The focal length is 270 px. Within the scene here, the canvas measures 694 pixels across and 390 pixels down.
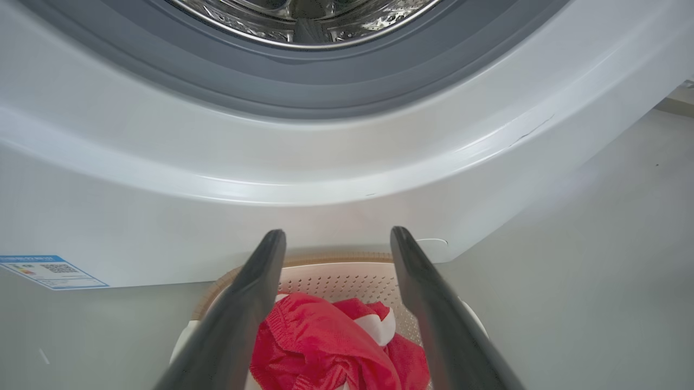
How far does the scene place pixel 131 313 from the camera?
14.08 inches

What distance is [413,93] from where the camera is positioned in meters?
0.179

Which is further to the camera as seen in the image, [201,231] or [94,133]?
[201,231]

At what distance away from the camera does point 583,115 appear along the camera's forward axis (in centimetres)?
19.5

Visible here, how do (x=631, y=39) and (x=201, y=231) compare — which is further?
(x=201, y=231)

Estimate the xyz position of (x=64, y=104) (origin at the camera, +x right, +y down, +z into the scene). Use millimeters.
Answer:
(-161, -48, 144)

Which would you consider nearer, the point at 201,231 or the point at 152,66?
the point at 152,66

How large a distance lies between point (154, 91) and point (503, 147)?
257 millimetres

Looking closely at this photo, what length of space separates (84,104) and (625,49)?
0.345 m

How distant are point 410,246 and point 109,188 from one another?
8.60 inches

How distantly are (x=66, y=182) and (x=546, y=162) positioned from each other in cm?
38.4

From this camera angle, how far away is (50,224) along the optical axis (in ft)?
0.658

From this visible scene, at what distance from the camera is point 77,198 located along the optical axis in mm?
184

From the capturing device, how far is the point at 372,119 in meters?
0.190

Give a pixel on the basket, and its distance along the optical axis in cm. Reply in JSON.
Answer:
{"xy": [342, 282], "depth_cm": 32.4}

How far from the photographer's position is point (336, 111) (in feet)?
0.614

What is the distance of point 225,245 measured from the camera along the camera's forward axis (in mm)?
266

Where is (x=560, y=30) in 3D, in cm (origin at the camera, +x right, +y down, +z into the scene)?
(13.5, -9.9, 15.8)

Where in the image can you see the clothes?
(326, 352)
